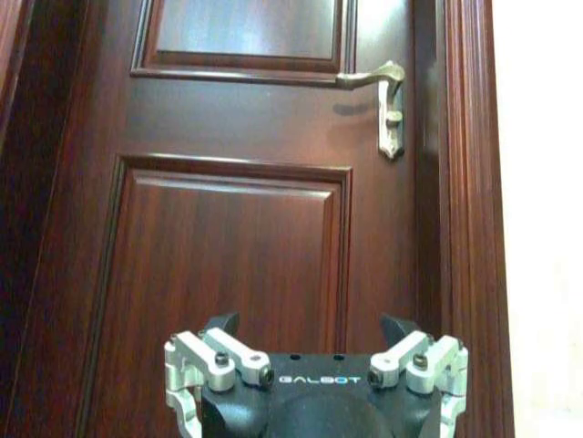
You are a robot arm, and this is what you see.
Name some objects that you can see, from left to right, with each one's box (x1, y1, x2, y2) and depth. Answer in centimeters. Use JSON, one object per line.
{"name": "brown wooden door", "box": [8, 0, 417, 436], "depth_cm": 56.2}
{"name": "brass door handle", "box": [335, 61, 405, 160], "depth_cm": 52.4}

